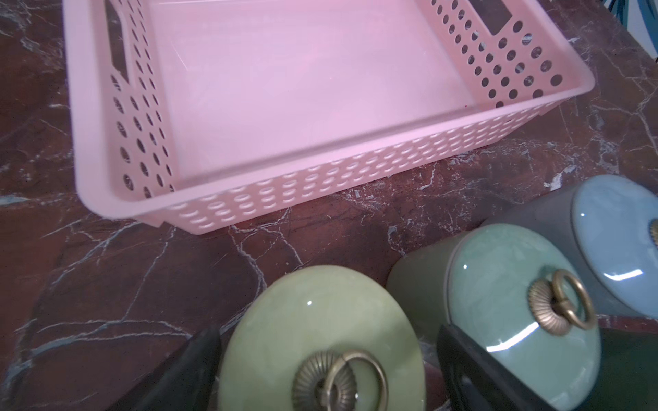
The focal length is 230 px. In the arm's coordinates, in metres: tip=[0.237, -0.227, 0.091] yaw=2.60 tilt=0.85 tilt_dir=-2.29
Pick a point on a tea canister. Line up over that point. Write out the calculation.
Tea canister: pixel (313, 313)
Spot straight below the gripper: (328, 334)
Error right in the image ≈ -0.008 m
Error up in the image ≈ 0.008 m
Image right, in the arm's axes = (cos(yaw), sin(yaw)) = (cos(2.60), sin(2.60)) = (-0.857, 0.516)
Image up, in the arm's axes = (-sin(yaw), cos(yaw)) = (-0.516, -0.857)
Move = error right × image right + error up × image up = -0.008 × (-0.857, 0.516) + 0.008 × (-0.516, -0.857) = (0.003, -0.011) m
Goal = tip + move = (0.237, -0.227) + (0.003, -0.011) = (0.240, -0.238) m
Length of the move = √(0.003² + (-0.011)²) = 0.011 m
Lined up already (within 0.02 m)? 0.011 < 0.02, so yes
